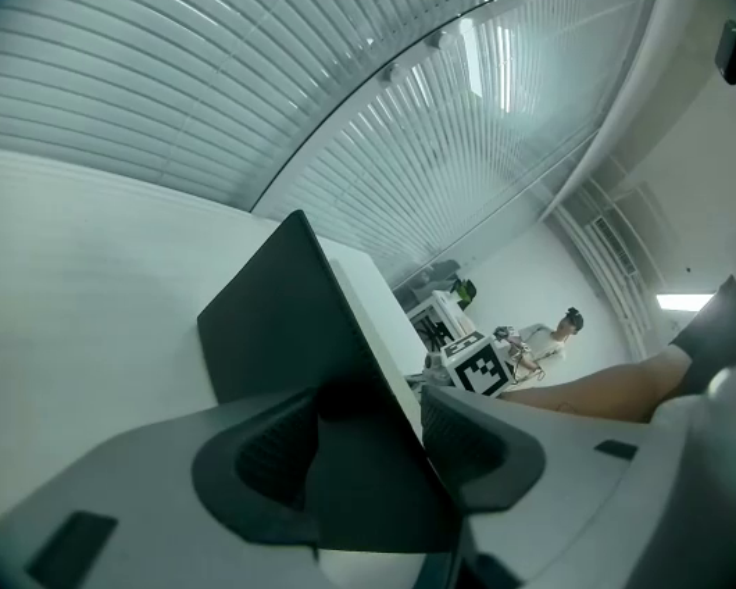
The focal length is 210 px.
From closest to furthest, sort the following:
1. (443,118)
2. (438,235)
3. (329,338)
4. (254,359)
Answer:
(329,338) → (254,359) → (443,118) → (438,235)

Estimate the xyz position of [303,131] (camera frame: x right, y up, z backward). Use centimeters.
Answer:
(-10.7, 26.5, -28.2)

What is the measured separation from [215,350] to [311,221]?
0.408 m

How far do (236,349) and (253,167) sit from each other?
0.311 metres

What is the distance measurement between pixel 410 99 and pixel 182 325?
0.512 meters

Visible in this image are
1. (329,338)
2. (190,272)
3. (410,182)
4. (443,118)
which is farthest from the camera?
(410,182)

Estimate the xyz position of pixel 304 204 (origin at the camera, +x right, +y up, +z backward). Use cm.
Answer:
(-14.0, 19.7, -43.1)

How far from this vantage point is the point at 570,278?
9.603ft

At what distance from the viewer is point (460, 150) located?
532 millimetres

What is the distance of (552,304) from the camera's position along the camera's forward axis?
2.982 m

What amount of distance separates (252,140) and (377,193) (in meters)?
0.349

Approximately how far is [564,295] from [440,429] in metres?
4.528

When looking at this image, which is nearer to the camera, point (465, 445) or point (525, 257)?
point (465, 445)

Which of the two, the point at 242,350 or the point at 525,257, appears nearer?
the point at 242,350

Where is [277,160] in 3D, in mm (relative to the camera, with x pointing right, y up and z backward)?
(-156, 227, -305)

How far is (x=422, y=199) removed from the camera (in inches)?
26.76

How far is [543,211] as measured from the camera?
2391 millimetres

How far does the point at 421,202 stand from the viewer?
2.272 ft

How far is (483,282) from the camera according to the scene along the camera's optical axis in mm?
3190

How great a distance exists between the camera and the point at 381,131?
0.360 m

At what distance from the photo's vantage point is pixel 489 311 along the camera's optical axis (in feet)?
10.377

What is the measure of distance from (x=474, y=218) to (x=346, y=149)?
3.506ft

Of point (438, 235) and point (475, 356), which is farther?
point (438, 235)
